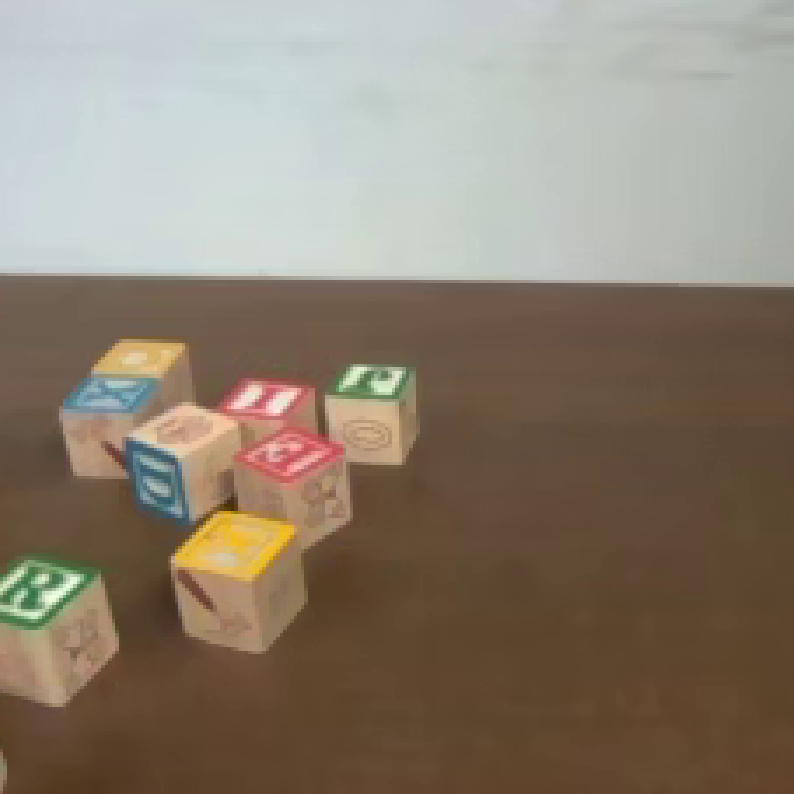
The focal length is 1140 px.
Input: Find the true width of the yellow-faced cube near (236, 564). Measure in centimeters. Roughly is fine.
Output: Somewhere near 4 centimeters.
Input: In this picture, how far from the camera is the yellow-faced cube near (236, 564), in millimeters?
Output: Maybe 354 millimeters.
